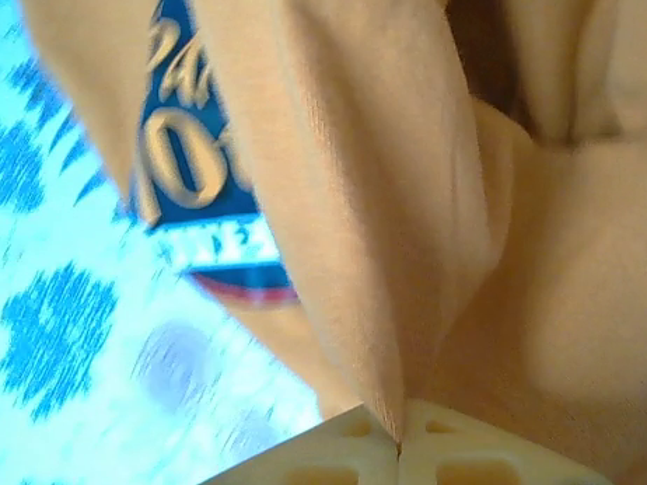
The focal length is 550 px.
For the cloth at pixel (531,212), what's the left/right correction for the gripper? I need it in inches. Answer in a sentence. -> To line the gripper up with the cloth at pixel (531,212), it needs to move 1.4 inches right.
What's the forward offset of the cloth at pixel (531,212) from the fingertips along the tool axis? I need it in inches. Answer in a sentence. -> Looking down the gripper's axis, the fingertips are behind the cloth at pixel (531,212) by 2.2 inches.
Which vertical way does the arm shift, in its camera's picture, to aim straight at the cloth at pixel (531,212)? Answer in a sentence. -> To line up on the cloth at pixel (531,212), the camera view shows the gripper should go up.
